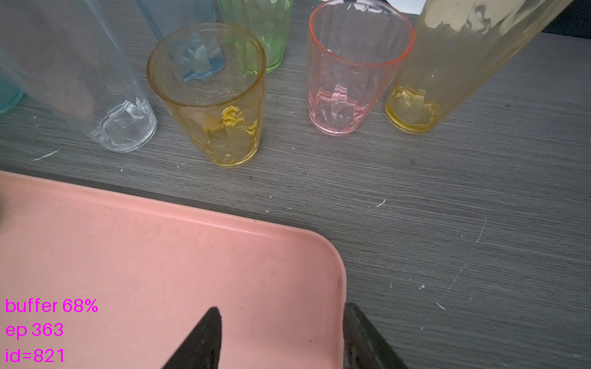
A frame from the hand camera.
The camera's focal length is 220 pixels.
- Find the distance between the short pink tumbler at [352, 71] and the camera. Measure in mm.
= 172
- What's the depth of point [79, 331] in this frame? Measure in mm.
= 157
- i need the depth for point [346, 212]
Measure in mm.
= 214
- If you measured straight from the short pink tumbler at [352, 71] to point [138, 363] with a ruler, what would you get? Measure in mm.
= 254
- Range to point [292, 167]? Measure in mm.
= 230
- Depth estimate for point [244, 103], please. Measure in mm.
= 151
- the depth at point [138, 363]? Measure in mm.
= 152
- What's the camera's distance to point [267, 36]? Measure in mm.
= 240
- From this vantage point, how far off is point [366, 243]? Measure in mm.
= 203
